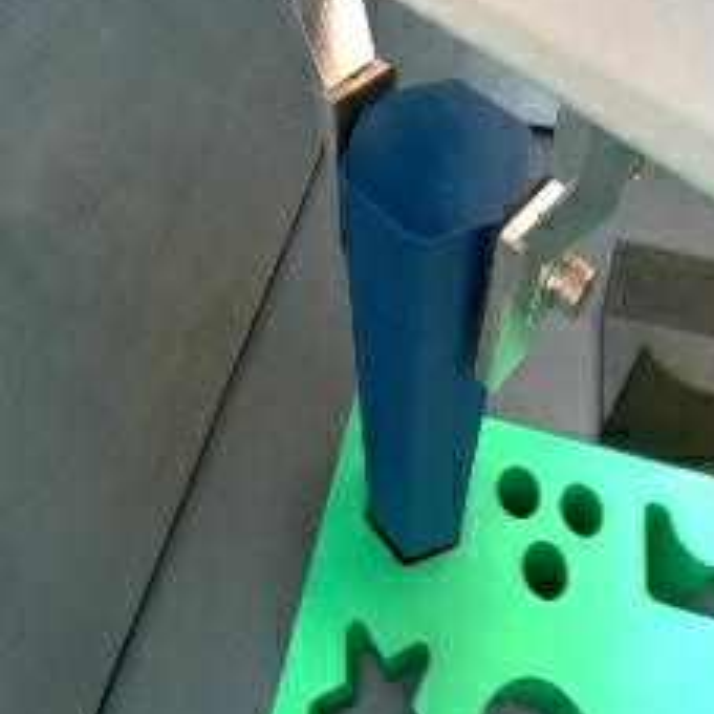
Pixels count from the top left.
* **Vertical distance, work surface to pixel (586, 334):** 0 millimeters
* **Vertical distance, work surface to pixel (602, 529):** 49 millimeters
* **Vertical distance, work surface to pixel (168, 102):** 94 millimeters
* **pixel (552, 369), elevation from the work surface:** 0 millimeters
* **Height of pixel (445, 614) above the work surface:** 49 millimeters
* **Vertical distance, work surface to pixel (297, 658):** 49 millimeters
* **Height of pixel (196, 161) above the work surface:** 68 millimeters
